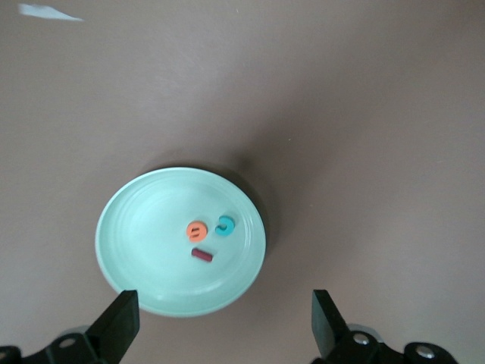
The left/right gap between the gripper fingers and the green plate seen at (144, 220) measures 11 centimetres to the left.
